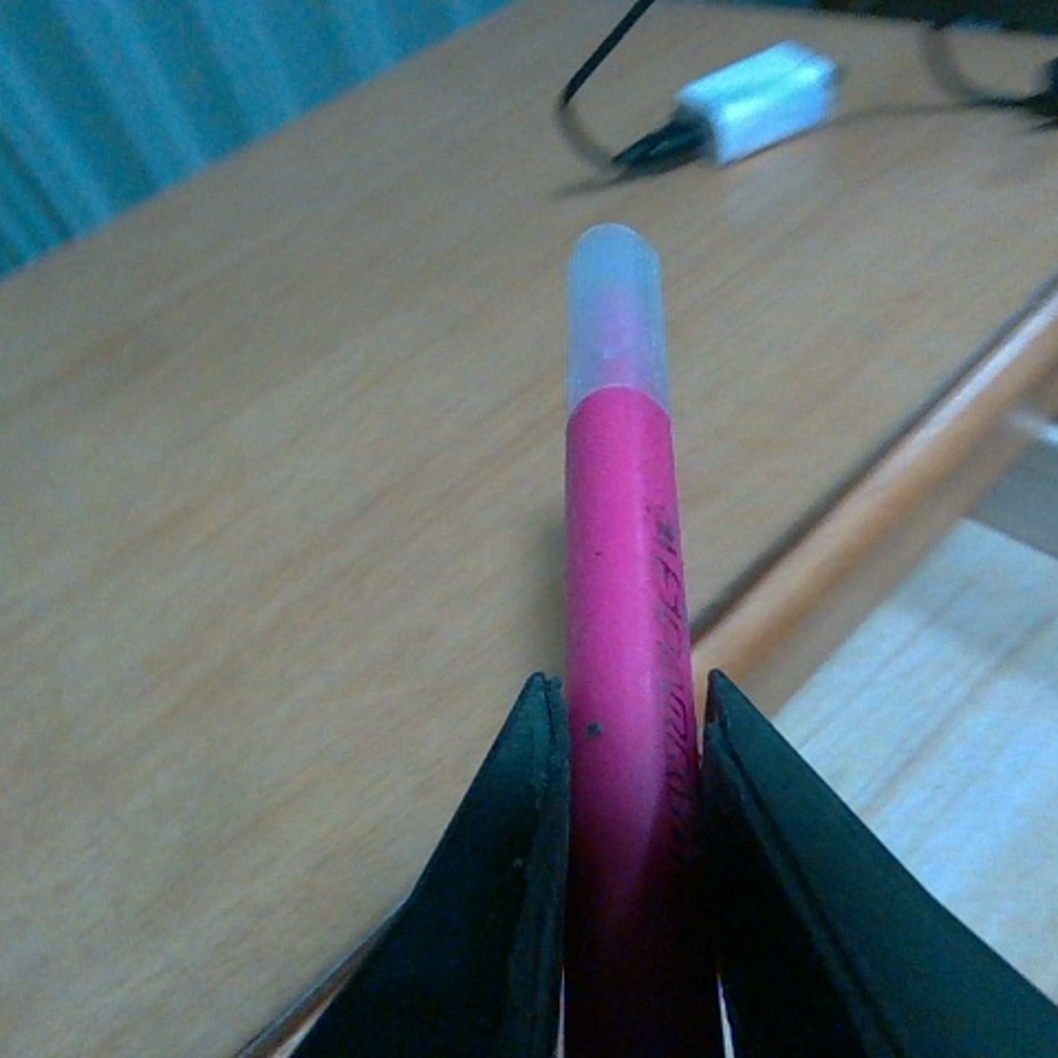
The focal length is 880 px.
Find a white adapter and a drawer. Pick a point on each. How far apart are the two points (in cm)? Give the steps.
White adapter: pixel (776, 93), depth ≈ 30.5 cm
Drawer: pixel (1026, 717), depth ≈ 36.1 cm
Offset in the image plane ≈ 25.8 cm
Depth offset = 36.1 − 30.5 = 5.6 cm
Total distance = √(offset in the image plane² + depth offset²) = √(25.8² + 5.6²) = 26.4 cm
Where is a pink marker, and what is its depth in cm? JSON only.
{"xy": [638, 968], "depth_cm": 7.8}
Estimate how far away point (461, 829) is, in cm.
7.3
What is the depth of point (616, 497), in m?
0.12
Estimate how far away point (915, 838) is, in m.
0.34
